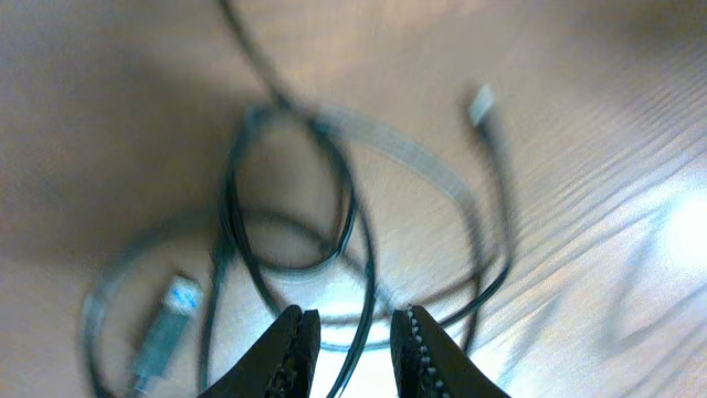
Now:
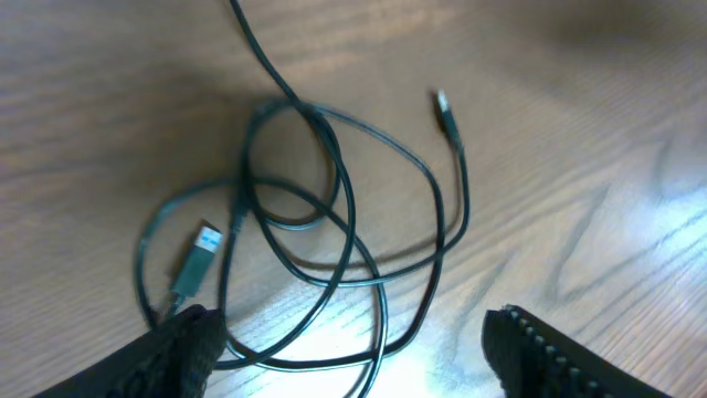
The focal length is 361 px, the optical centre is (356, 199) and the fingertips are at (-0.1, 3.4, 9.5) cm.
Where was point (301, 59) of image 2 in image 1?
[300, 52]
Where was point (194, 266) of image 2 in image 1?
[163, 333]
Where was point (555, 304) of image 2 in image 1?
[609, 351]
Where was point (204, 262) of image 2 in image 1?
[177, 329]
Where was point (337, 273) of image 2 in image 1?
[360, 333]
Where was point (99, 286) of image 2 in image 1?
[38, 360]
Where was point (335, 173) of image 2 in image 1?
[347, 200]
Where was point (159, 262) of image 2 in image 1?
[117, 324]
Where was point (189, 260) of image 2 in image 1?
[156, 324]
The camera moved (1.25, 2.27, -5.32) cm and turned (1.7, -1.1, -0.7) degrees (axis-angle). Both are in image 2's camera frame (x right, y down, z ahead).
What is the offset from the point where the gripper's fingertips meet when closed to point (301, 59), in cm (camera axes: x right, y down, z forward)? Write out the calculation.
Same point in image 1: (300, 52)
Lens distortion: small
With the camera's turn undone = (300, 52) rotated by (-1.7, 1.1, 0.7) degrees = (309, 64)
Disparity in x = 309 − 301 = 8 px, too small to triangulate
Estimated depth ≈ 24.4 cm
Right of the camera = (x − centre x) × depth / focal length = (301 − 356) × 24.4 / 361 = -3.7 cm
Down from the camera = (y − centre y) × depth / focal length = (59 − 199) × 24.4 / 361 = -9.5 cm
From the fingertips = (right, down, depth) − fingertips = (-3.7, -9.5, 24.4) − (-0.1, 3.4, 9.5) = (-3.6, -12.9, 14.9) cm
Between the fingers? no
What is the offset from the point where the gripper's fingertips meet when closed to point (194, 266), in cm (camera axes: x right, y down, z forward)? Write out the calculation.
Same point in image 1: (163, 333)
Lens distortion: small
With the camera's turn undone = (163, 333) rotated by (-1.7, 1.1, 0.7) degrees = (168, 342)
Disparity in y = 342 − 266 = 76 px
Pixels from centre = 342 − 199 = 143 px
Depth = (focal length × move down − pixels from centre × move ahead) / disparity = (361 × 2.27 − 143 × (-5.32)) / 76 = (819.47 − (-760.76)) / 76 = 1580.23 / 76 = 20.8 cm
Right of the camera = (x − centre x) × depth / focal length = (194 − 356) × 20.8 / 361 = -9.3 cm
Down from the camera = (y − centre y) × depth / focal length = (266 − 199) × 20.8 / 361 = 3.9 cm
From the fingertips = (right, down, depth) − fingertips = (-9.3, 3.9, 20.8) − (-0.1, 3.4, 9.5) = (-9.2, 0.5, 11.3) cm
Between the fingers? no
